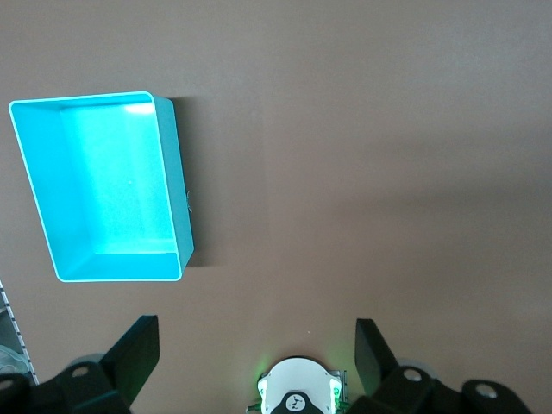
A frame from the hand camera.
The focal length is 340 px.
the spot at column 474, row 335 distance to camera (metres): 0.695
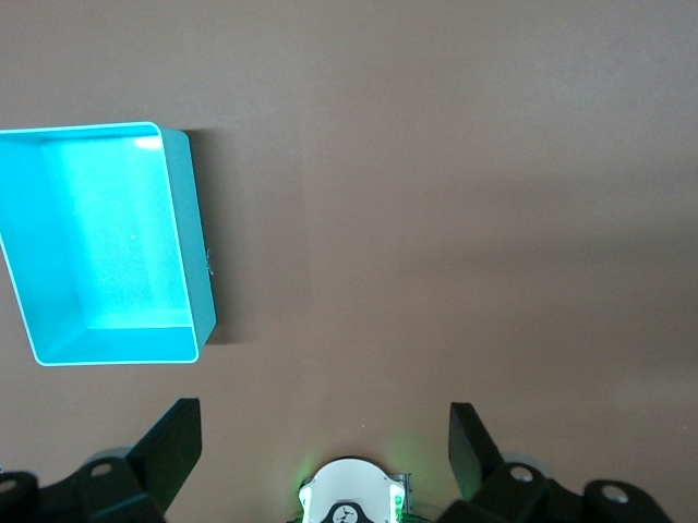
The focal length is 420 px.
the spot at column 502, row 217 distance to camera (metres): 0.613
